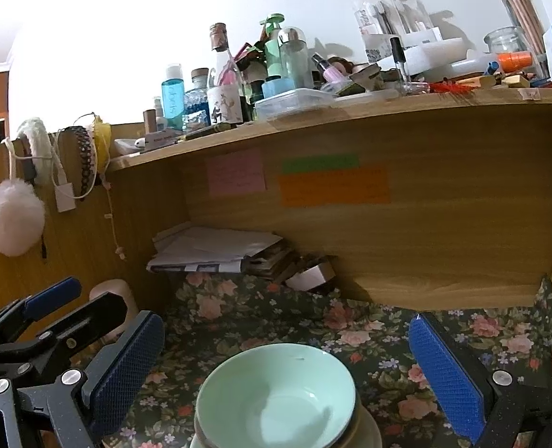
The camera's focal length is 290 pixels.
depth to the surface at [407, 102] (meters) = 0.231
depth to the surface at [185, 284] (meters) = 0.521
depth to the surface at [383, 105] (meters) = 0.243
